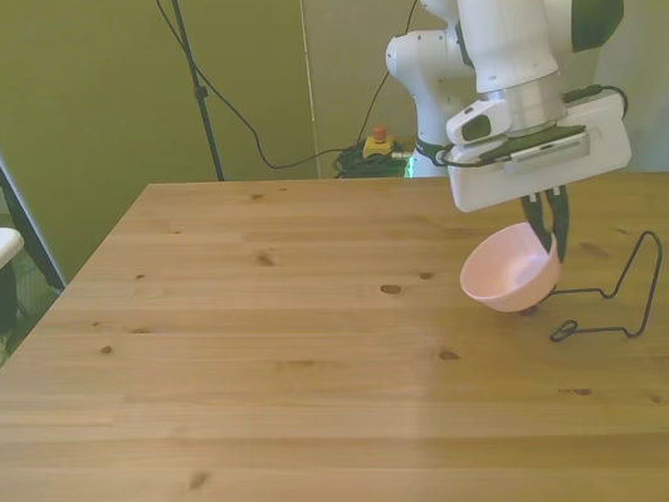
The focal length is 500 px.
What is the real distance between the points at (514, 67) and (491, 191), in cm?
13.7
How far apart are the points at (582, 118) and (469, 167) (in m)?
0.128
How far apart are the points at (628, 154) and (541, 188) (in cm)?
9.6
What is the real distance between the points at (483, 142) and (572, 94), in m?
0.109
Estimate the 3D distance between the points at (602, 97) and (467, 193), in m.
0.175
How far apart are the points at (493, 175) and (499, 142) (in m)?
0.039
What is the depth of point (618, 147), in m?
0.536
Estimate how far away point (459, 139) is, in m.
0.529
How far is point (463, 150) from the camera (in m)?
0.538
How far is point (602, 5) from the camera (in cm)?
52.7
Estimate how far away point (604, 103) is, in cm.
52.5
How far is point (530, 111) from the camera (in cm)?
50.5
